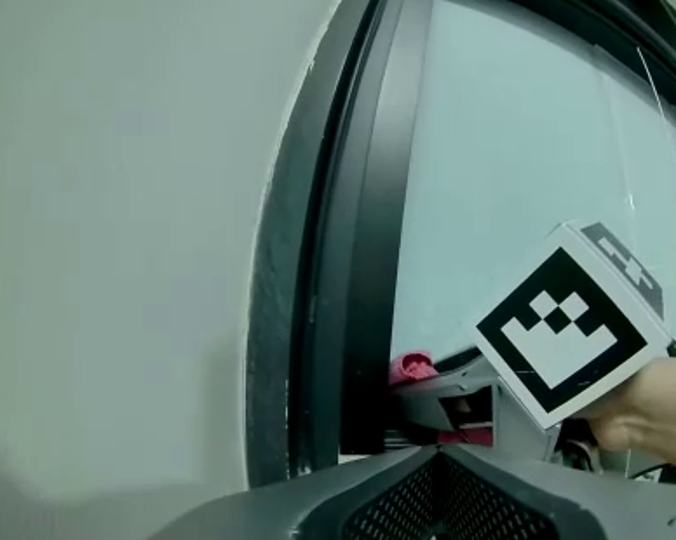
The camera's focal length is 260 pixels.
Input: what is distance of the point at column 568, row 201 to the camera
Reply in plain English.
Output: In this image, the depth of the point at column 568, row 201 is roughly 26.6 cm.
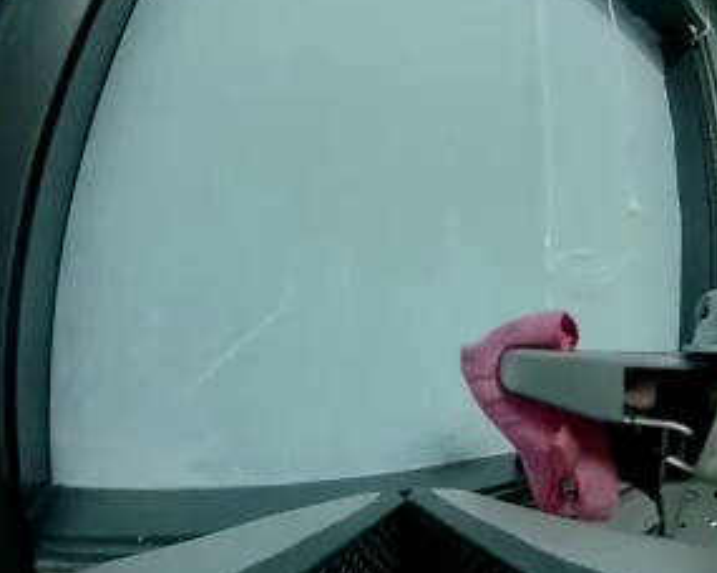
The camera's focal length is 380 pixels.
Input: what is distance of the point at column 456, row 229 to the camera
Reply in plain English.
Output: In this image, the depth of the point at column 456, row 229 is roughly 31.0 cm.
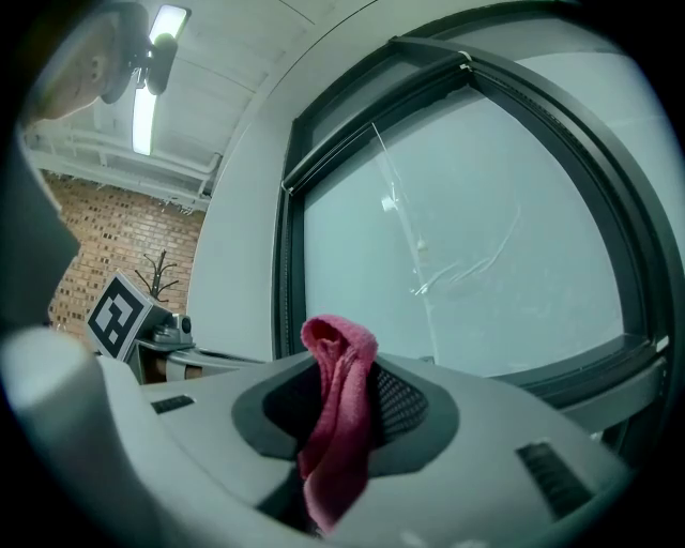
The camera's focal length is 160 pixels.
Input: what is distance of the point at column 444, row 278 to the camera
Reply in plain English.
Output: In this image, the depth of the point at column 444, row 278 is roughly 28.6 cm.
